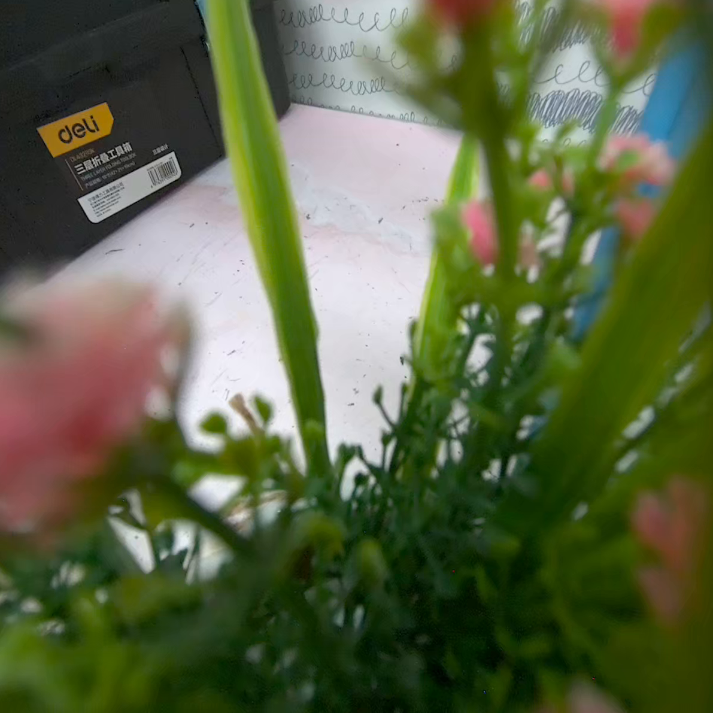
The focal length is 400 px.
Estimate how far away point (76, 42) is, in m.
0.253
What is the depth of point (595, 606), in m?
0.051
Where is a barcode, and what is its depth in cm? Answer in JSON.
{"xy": [165, 170], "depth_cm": 33.5}
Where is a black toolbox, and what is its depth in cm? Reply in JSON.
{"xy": [45, 100], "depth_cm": 24.9}
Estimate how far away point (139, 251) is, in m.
0.302
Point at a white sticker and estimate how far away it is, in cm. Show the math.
Position in the image: (117, 195)
Opposite edges: (85, 212), (179, 165)
Span in the image = sqrt((179 - 85)^2 + (212 - 165)^2) = 105 px
Actual span ≈ 8.2 cm
Distance from the camera = focal length * actual span / span in the image = 400 * 8.2 / 105 = 31.2 cm
